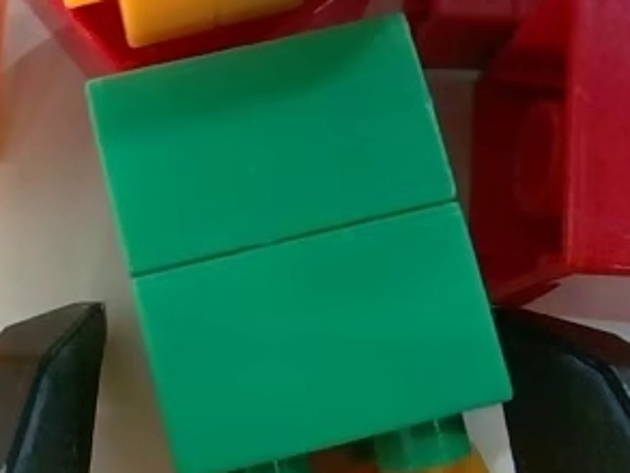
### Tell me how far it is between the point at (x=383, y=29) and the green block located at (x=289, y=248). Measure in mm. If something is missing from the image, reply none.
24 mm

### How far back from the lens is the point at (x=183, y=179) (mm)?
84 mm

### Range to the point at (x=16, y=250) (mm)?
101 mm

